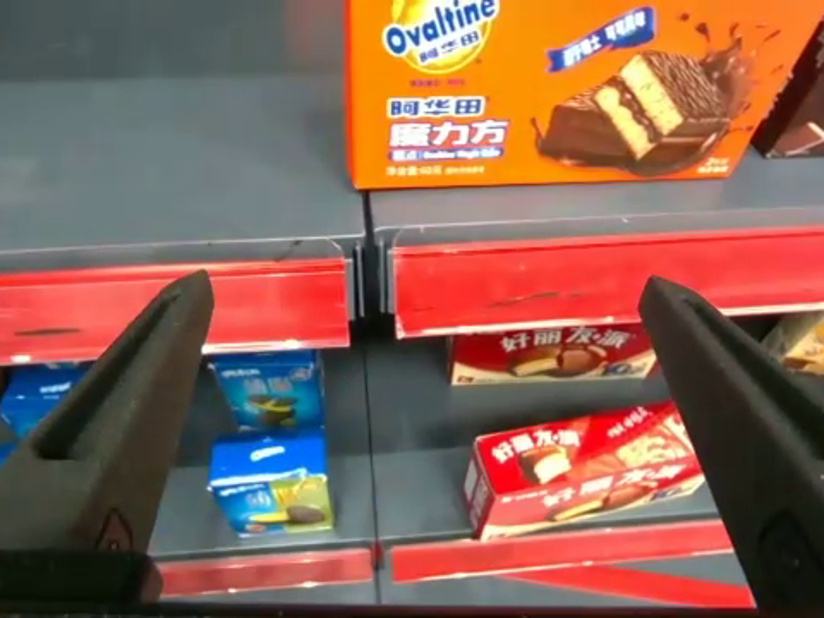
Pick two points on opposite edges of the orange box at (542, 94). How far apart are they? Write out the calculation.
Actual size ≈ 17.1 cm
Opposite edges: (349, 94), (776, 94)
Size in pixels = 776 - 349 = 427 px
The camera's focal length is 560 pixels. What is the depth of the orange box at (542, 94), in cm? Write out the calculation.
Depth = focal length * actual size / size in pixels = 560 * 17.1 / 427 = 22.4 cm
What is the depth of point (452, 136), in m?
0.229
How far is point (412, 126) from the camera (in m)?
0.224
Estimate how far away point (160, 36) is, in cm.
33.4
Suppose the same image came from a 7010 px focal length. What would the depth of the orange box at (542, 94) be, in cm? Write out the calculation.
Depth = focal length * actual size / size in pixels = 7010 * 17.1 / 427 = 280.7 cm
